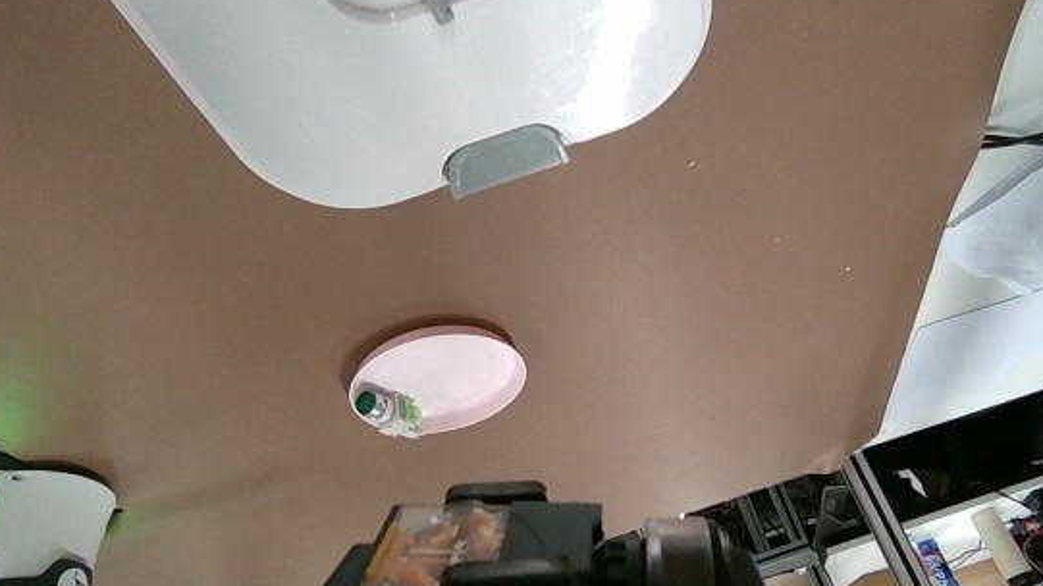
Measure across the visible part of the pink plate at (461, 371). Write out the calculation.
Physical size ≈ 18.0 cm
Opposite edges: (350, 392), (526, 367)
Apparent size = √((526 − 350)² + (392 − 367)²) = 178 px
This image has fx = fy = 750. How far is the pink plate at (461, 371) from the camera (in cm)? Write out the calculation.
Depth = focal length × physical size ÷ apparent size = 750 × 18.0 ÷ 178 = 75.8 cm
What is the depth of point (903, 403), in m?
1.228
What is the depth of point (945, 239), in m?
0.861
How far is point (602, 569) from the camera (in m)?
0.132
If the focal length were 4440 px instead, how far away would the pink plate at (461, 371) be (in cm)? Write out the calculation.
Depth = focal length × physical size ÷ apparent size = 4440 × 18.0 ÷ 178 = 449.0 cm
